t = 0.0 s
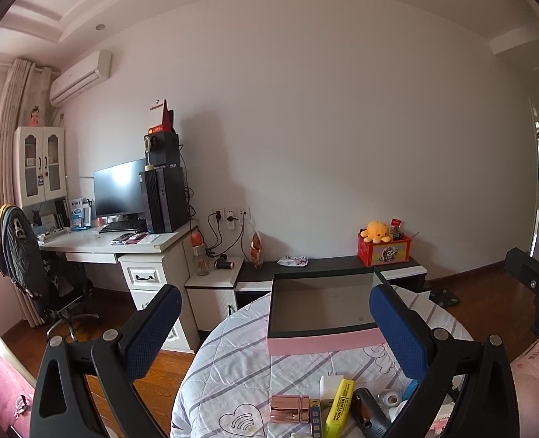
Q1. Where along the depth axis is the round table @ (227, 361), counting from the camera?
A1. 352mm

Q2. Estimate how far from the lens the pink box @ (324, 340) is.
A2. 357mm

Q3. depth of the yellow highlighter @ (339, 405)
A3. 221mm

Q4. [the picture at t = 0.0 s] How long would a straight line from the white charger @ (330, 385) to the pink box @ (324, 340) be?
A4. 96mm

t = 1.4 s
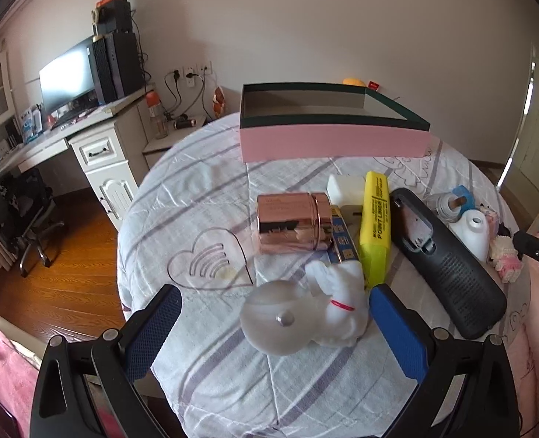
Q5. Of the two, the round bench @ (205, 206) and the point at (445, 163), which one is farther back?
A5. The point at (445, 163)

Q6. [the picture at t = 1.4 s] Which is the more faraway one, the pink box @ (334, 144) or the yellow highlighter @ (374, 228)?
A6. The pink box

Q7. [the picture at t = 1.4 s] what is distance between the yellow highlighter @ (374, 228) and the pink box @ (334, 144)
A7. 157mm

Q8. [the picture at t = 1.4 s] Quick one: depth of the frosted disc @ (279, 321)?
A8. 100mm

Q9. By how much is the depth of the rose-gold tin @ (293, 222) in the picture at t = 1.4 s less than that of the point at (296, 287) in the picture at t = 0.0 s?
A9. 432mm

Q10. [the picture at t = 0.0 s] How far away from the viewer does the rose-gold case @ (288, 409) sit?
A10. 218mm

